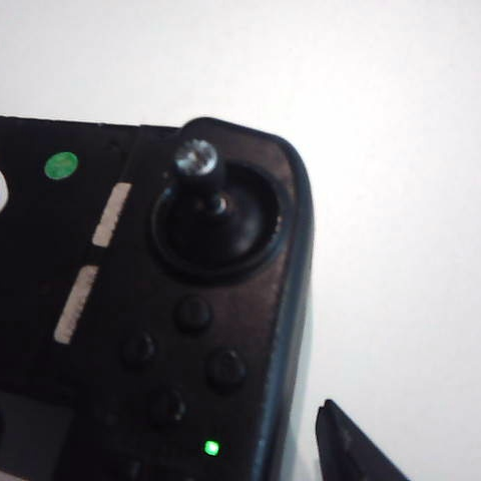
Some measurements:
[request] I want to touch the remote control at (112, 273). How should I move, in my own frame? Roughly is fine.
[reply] Left 0 inches / up 1 inch / forward 0 inches
